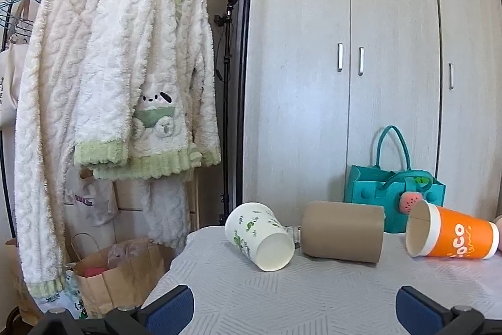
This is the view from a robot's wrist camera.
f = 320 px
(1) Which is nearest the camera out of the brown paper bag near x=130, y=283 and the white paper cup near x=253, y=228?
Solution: white paper cup
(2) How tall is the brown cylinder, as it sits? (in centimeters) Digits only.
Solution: 7.0
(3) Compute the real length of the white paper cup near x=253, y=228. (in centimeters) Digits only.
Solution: 10.0
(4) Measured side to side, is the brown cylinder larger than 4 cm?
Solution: Yes
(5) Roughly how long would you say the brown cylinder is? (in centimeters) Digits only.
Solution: 10.3
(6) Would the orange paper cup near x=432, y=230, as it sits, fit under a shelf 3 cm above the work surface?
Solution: No
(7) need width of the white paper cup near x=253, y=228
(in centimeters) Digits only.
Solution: 5.7
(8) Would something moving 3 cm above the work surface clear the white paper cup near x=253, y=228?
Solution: No
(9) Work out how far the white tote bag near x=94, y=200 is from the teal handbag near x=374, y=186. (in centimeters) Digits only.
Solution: 99.9
